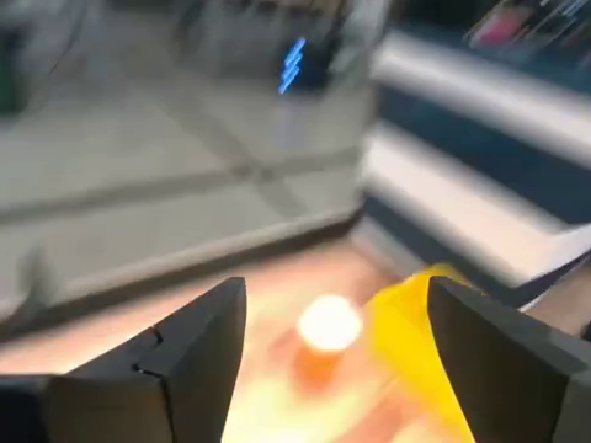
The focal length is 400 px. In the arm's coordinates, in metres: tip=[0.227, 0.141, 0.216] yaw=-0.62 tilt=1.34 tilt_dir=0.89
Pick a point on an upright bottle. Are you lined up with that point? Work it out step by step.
Upright bottle: at (328, 326)
Spot straight below the gripper: below the image
Gap right in the image ≈ 0.045 m
Gap up in the image ≈ 0.147 m
Image right, in the arm's axes = (cos(yaw), sin(yaw)) = (cos(-0.62), sin(-0.62)) = (0.814, -0.581)
Image up, in the arm's axes = (-sin(yaw), cos(yaw)) = (0.581, 0.814)
Move = gap right · image right + gap up · image up = 0.045 · (0.814, -0.581) + 0.147 · (0.581, 0.814) = (0.122, 0.094) m
Goal = tip + move = (0.227, 0.141) + (0.122, 0.094) = (0.349, 0.235) m
Distance to move = √(0.122² + 0.094²) = 0.154 m
Lined up (within 0.02 m)? 0.154 ≥ 0.02, so no
